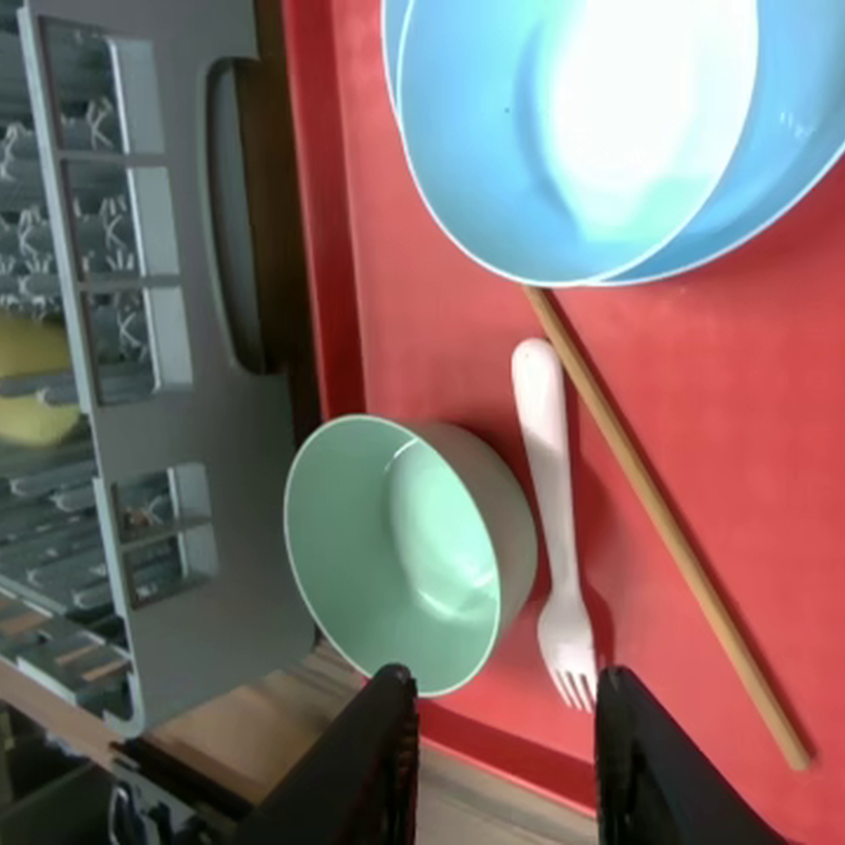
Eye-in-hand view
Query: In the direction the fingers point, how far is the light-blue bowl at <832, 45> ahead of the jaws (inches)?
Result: About 6.5 inches
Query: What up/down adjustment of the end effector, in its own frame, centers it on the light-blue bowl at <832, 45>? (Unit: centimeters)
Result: Up: 7.9 centimeters
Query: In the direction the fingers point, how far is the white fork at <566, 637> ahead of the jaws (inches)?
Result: About 6.9 inches
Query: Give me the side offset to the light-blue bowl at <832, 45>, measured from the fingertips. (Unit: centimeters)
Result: Right: 9.1 centimeters
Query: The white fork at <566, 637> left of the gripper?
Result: No
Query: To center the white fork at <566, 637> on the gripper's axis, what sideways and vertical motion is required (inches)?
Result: Right: 1.0 inches, then down: 5.4 inches
